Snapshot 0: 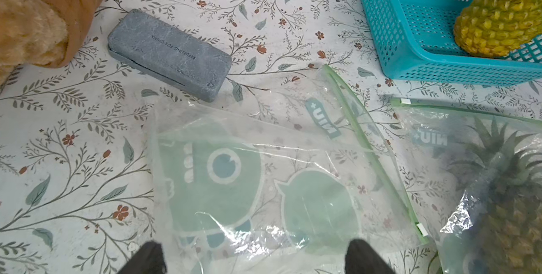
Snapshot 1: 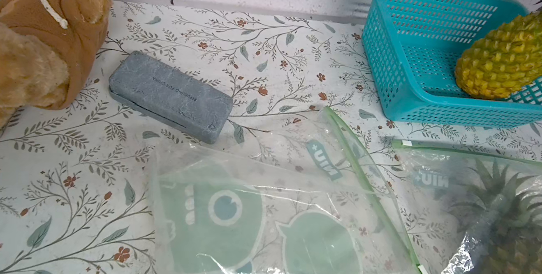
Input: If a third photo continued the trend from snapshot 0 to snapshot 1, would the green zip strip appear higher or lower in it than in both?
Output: lower
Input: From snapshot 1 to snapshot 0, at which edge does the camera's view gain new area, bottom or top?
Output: bottom
